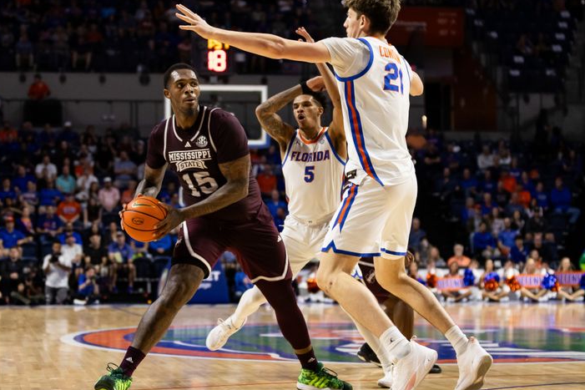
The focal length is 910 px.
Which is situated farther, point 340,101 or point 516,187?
point 516,187

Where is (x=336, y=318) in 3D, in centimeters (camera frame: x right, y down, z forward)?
(64, 178, 1318)

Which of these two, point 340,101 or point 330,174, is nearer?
point 340,101

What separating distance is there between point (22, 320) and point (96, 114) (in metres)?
11.2

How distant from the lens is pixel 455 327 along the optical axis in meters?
5.57

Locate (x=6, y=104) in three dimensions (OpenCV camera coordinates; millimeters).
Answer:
(-7092, -2233, 22666)

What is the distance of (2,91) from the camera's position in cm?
2312

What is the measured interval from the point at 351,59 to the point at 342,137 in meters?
2.09

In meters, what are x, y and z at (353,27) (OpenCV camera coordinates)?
(0.37, -1.01, 5.51)

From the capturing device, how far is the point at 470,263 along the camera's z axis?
61.7 feet

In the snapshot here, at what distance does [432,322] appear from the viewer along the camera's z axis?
5662 millimetres

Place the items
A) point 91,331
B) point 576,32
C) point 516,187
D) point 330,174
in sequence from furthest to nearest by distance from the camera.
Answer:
point 576,32, point 516,187, point 91,331, point 330,174

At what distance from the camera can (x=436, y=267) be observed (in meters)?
18.8

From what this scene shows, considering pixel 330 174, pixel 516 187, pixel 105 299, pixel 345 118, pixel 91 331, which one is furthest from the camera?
pixel 516 187

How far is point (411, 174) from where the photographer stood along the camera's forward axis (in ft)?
17.8

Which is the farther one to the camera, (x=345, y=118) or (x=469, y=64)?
(x=469, y=64)

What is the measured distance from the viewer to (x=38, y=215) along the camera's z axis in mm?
18550

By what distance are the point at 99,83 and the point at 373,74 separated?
19.2m

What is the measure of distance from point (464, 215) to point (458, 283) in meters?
3.31

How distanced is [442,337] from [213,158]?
15.3 feet

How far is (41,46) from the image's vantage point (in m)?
23.0

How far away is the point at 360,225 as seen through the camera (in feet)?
17.2

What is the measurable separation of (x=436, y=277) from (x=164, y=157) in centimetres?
1264
